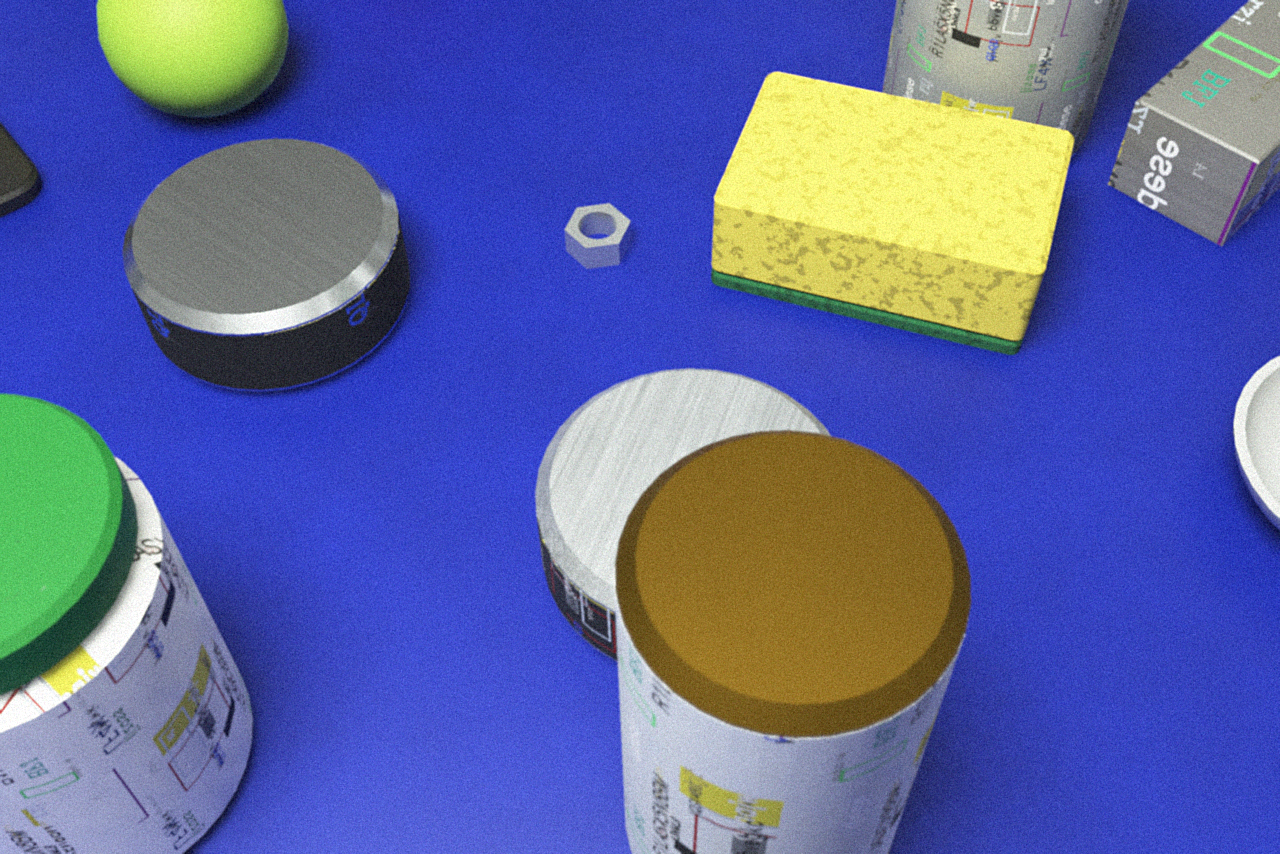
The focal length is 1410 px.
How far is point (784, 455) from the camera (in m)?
0.27
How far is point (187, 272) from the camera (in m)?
0.42
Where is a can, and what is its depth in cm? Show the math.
Pixel: (782, 646)
Endpoints: (617, 642), (962, 642)
Apparent size = 962 − 617 = 345 px
Actual size ≈ 6.2 cm
Distance = focal length × actual size / apparent size = 1410 × 6.2 / 345 = 25.3 cm
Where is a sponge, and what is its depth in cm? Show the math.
Pixel: (890, 211)
Endpoints: (724, 173), (1050, 245)
Apparent size = √((1050 − 724)² + (245 − 173)²) = 334 px
Actual size ≈ 10.1 cm
Distance = focal length × actual size / apparent size = 1410 × 10.1 / 334 = 42.6 cm
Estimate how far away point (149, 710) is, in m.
0.30
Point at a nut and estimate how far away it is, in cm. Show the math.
Pixel: (597, 224)
Endpoints: (565, 240), (630, 231)
Apparent size = √((630 − 565)² + (240 − 231)²) = 66 px
Actual size ≈ 2.2 cm
Distance = focal length × actual size / apparent size = 1410 × 2.2 / 66 = 47.0 cm
